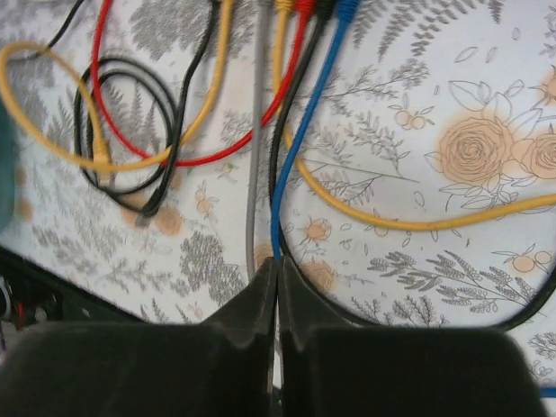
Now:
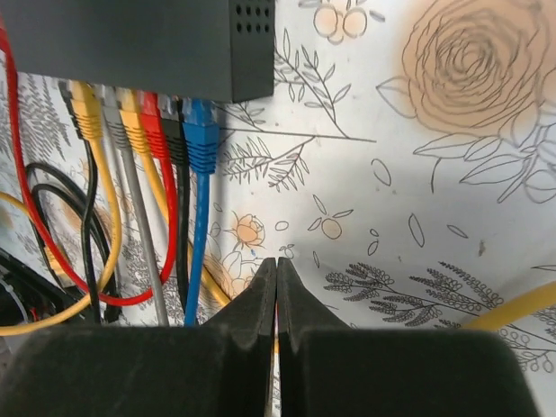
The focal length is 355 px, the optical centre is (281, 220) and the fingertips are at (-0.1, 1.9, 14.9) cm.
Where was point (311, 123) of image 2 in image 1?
[382, 167]
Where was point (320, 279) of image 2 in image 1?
[366, 262]
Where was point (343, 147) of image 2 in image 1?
[398, 183]
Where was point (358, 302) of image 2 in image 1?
[390, 277]
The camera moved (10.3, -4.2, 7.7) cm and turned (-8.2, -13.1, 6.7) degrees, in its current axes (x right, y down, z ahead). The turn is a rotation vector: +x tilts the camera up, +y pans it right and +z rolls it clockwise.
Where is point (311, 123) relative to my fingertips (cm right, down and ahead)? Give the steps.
Same point in image 1: (382, 167)
Lens distortion: small
Without the rotation = (382, 167) rotated by (8.2, 13.1, -6.7) degrees = (472, 87)
Shift in x = 472 - 311 = 161 px
Pixels from centre = 472 - 281 = 191 px
Depth = (focal length * move right - pixels from centre * move ahead) / shift = (355 * 10.3 - 191 * 7.7) / 161 = (3656.5 - 1470.7) / 161 = 2185.8 / 161 = 13.6 cm
Right of the camera = (x - centre x) * depth / focal length = (311 - 281) * 13.6 / 355 = 1.1 cm
Down from the camera = (y - centre y) * depth / focal length = (123 - 220) * 13.6 / 355 = -3.7 cm
From the fingertips = (right, down, depth) - fingertips = (1.1, -3.7, 13.6) - (-0.1, 1.9, 14.9) = (1.2, -5.6, -1.3) cm
Between the fingers? no
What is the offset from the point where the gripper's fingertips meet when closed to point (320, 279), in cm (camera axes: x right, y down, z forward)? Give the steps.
Same point in image 1: (366, 262)
Lens distortion: small
Without the rotation = (366, 262) rotated by (8.2, 13.1, -6.7) degrees = (460, 196)
Shift in x = 460 - 320 = 140 px
Pixels from centre = 460 - 281 = 179 px
Depth = (focal length * move right - pixels from centre * move ahead) / shift = (355 * 10.3 - 179 * 7.7) / 140 = (3656.5 - 1378.3) / 140 = 2278.2 / 140 = 16.3 cm
Right of the camera = (x - centre x) * depth / focal length = (320 - 281) * 16.3 / 355 = 1.8 cm
Down from the camera = (y - centre y) * depth / focal length = (279 - 220) * 16.3 / 355 = 2.7 cm
From the fingertips = (right, down, depth) - fingertips = (1.8, 2.7, 16.3) - (-0.1, 1.9, 14.9) = (1.9, 0.8, 1.4) cm
Between the fingers? maybe
